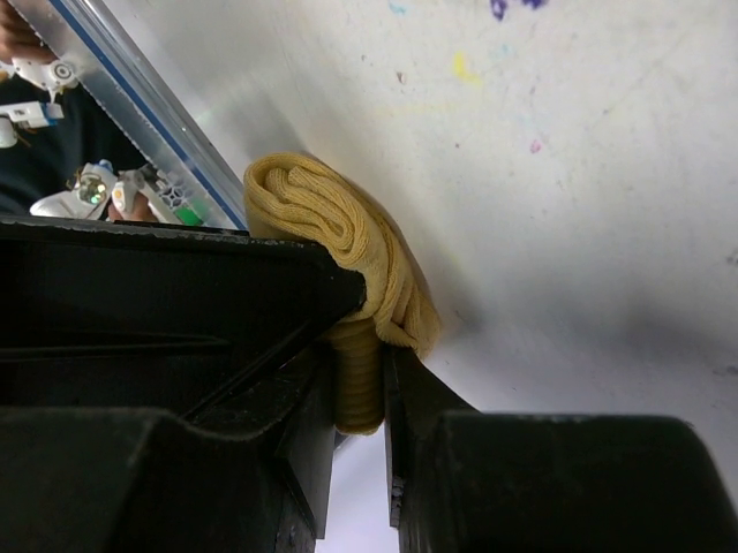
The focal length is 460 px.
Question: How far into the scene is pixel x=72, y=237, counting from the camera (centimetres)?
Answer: Approx. 8.7 centimetres.

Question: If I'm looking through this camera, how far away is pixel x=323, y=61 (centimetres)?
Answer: Approx. 7.1 centimetres.

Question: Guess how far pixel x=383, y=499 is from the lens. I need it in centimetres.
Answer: Approx. 57.7 centimetres.

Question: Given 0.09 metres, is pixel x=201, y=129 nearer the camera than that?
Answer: Nope.

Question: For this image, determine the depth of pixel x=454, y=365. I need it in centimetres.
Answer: Approx. 14.2 centimetres.

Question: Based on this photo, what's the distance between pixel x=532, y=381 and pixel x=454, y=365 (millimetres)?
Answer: Approx. 44 millimetres.

